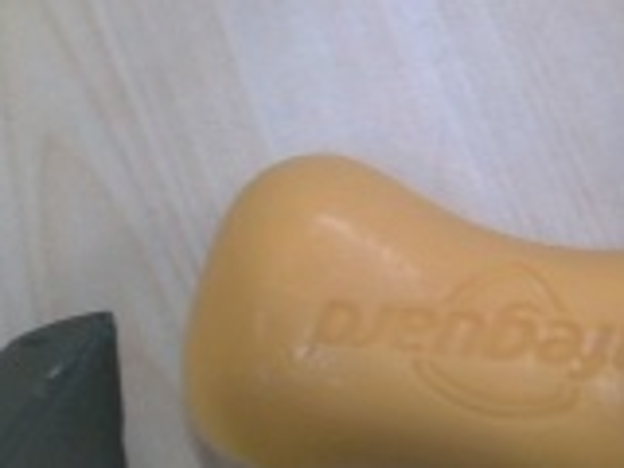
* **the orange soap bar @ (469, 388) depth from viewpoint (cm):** 11.9
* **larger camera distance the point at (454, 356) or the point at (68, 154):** point at (68, 154)
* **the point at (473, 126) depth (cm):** 16.0
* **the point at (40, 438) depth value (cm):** 7.6
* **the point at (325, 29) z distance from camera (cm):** 16.9
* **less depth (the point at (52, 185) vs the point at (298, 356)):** point at (298, 356)
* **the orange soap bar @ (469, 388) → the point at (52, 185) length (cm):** 9.0
